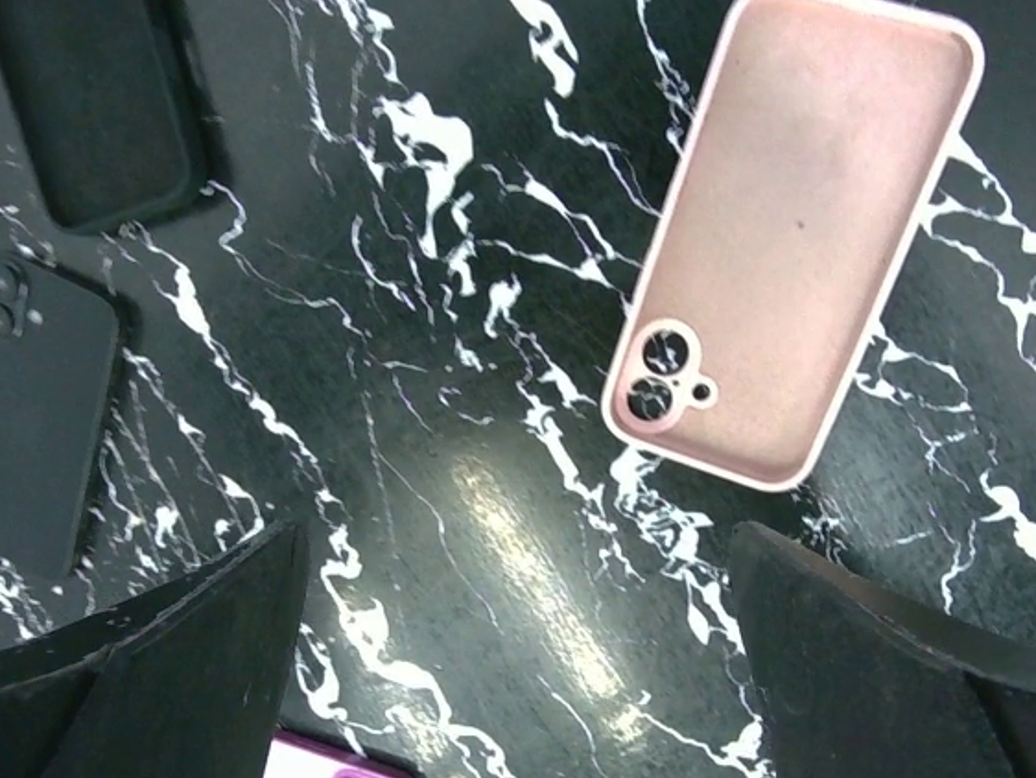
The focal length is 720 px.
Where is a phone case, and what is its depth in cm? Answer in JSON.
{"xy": [835, 98], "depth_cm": 22.3}
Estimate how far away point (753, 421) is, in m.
0.25
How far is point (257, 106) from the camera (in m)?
0.28
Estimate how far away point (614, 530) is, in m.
0.28
